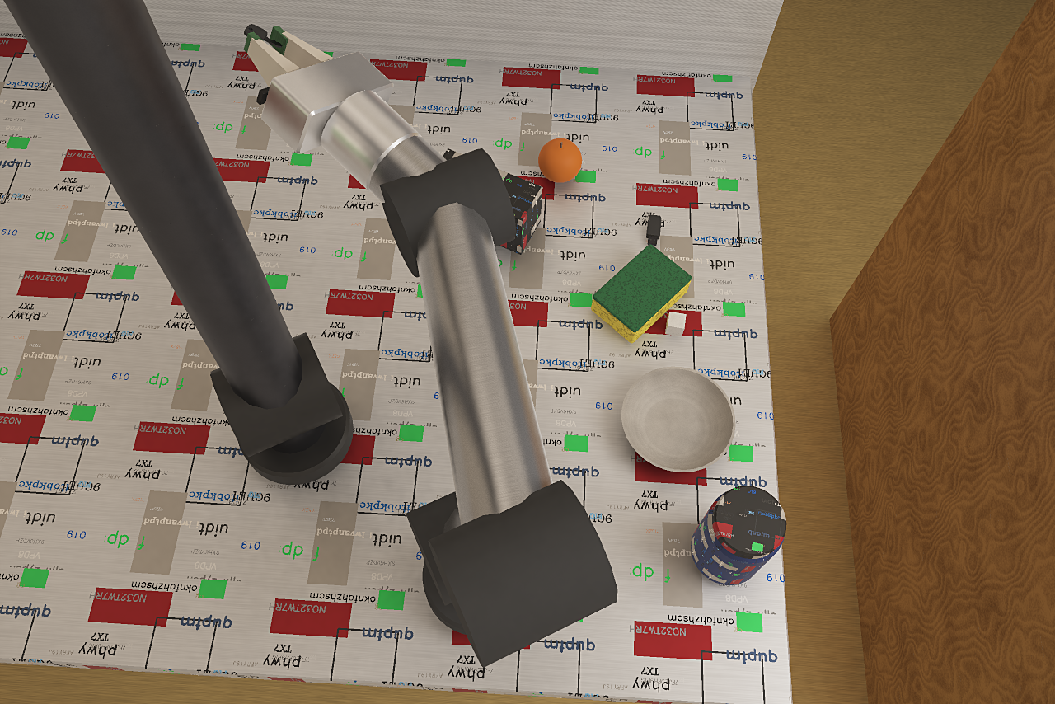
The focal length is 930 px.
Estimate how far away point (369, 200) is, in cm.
128.2
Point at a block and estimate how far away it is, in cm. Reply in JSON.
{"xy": [675, 324], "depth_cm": 118.2}
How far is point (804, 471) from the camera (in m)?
1.915
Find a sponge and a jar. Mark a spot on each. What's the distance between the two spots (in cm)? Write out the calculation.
Sponge: pixel (640, 293), depth ≈ 118.4 cm
Jar: pixel (738, 535), depth ≈ 95.5 cm
Difference across the image ≈ 27.2 cm
Depth difference = 118.4 - 95.5 = 22.9 cm
Straight-line distance = √(difference across the image² + depth difference²) = √(27.2² + 22.9²) = 35.6 cm
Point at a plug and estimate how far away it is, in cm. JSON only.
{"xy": [654, 229], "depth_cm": 125.9}
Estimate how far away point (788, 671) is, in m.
1.016
